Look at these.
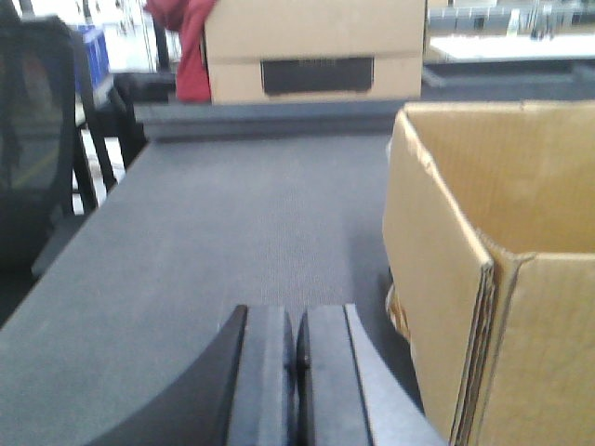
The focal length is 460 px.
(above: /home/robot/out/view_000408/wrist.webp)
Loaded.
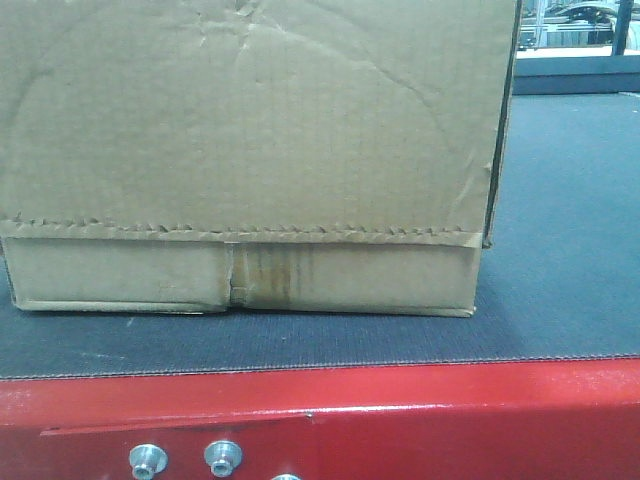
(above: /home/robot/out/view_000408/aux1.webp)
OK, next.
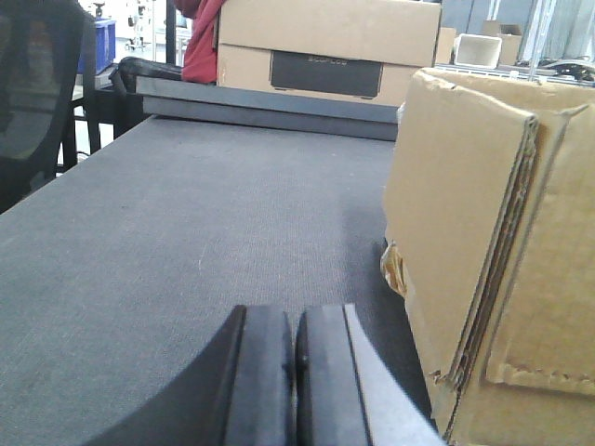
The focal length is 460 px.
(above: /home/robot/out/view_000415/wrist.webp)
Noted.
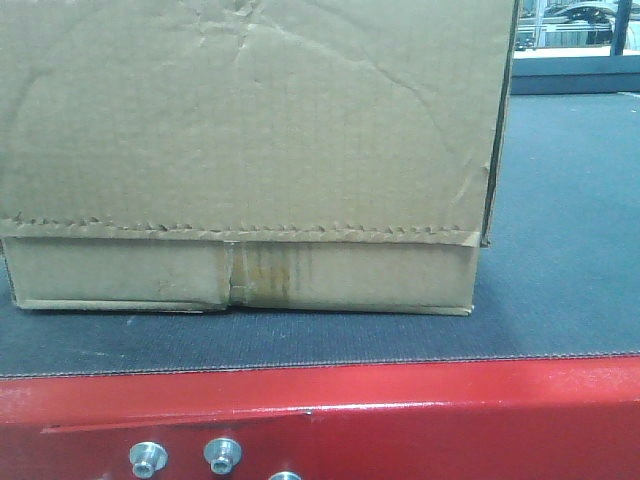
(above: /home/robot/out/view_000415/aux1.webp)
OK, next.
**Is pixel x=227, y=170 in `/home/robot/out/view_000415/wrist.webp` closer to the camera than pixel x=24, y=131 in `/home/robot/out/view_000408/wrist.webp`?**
yes

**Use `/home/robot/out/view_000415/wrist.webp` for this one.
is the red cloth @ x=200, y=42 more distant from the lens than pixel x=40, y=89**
no

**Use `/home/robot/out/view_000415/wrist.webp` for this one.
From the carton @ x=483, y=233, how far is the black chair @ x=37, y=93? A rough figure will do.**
1.13 meters

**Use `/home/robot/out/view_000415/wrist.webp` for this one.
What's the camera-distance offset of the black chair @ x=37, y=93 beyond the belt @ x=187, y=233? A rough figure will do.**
0.58 meters

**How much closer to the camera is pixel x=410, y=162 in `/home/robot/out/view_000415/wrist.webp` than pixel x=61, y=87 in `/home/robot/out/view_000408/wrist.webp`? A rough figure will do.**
0.71 meters

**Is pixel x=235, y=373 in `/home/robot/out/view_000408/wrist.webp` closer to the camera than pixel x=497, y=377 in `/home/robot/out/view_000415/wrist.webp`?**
yes

